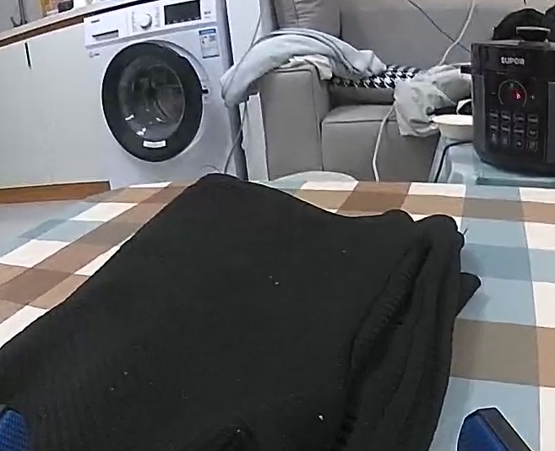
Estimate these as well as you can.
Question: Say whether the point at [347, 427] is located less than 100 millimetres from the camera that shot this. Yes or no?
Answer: no

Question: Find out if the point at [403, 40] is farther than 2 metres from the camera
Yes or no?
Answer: yes

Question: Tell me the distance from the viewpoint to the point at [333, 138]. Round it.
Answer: ~207 centimetres

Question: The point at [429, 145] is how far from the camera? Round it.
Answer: ~193 centimetres

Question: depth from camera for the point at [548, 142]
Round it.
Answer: ~107 centimetres

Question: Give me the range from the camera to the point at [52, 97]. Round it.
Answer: ~287 centimetres

